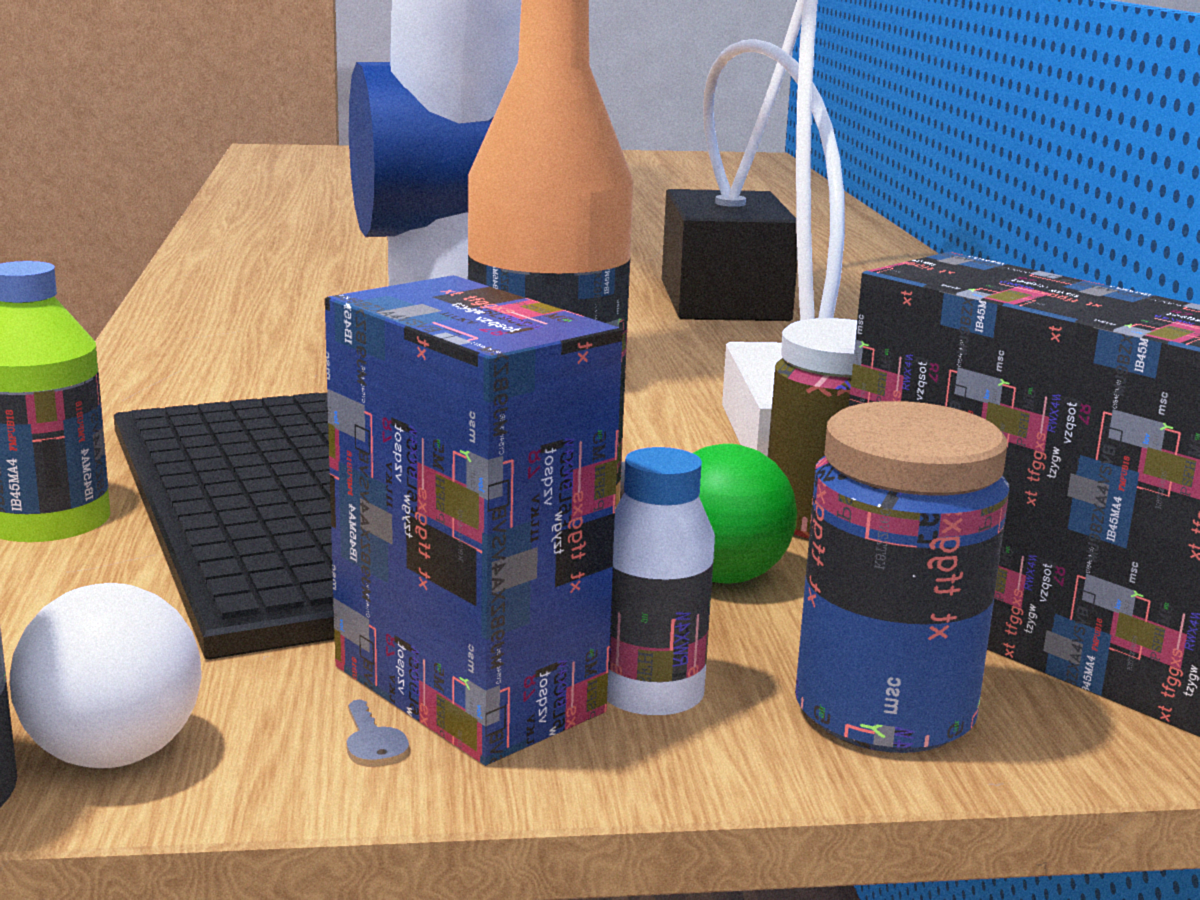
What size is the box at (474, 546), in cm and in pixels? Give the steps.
Physical size ≈ 18.4 cm
Opposite edges: (474, 282), (474, 758)
Apparent size = 758 - 282 = 476 px
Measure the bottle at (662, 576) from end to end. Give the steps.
Physical size ≈ 10.7 cm
Opposite edges: (656, 714), (668, 448)
Apparent size = √((668 - 656)² + (714 - 448)²) = 266 px
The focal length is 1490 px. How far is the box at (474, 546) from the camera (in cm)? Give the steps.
Depth = focal length · physical size / apparent size = 1490 · 18.4 / 476 = 57.6 cm
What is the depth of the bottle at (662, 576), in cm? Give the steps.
Depth = focal length · physical size / apparent size = 1490 · 10.7 / 266 = 59.9 cm
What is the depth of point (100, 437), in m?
0.747
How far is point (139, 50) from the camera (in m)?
2.185
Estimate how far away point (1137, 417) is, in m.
0.584
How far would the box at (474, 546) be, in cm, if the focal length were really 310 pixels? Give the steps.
Depth = focal length · physical size / apparent size = 310 · 18.4 / 476 = 12.0 cm
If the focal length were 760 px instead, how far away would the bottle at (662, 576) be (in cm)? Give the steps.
Depth = focal length · physical size / apparent size = 760 · 10.7 / 266 = 30.6 cm
